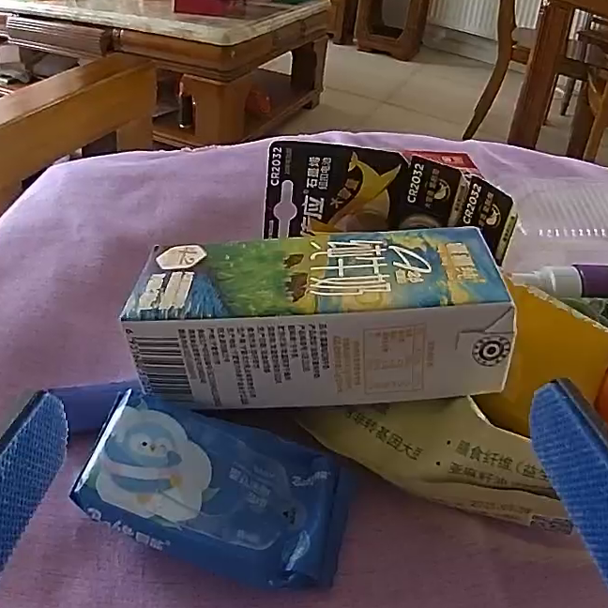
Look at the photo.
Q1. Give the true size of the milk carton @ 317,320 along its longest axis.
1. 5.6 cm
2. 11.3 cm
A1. 2

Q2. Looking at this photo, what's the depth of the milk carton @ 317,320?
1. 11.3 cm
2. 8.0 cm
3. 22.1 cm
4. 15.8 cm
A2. 4

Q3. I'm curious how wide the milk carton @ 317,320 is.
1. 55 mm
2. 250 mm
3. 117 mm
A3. 1

